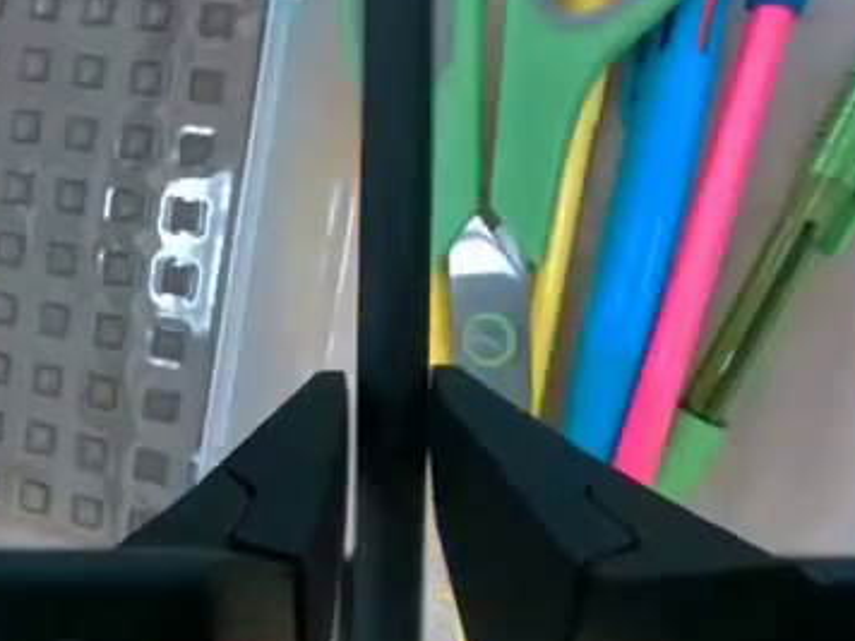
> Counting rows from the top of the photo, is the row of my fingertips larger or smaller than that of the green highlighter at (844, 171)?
larger
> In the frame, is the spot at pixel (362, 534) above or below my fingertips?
below
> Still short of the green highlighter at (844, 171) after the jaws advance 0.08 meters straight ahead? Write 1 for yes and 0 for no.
0
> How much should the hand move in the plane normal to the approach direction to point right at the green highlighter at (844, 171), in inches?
3.3 right and 1.0 up
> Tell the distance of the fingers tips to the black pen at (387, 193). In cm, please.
3.1
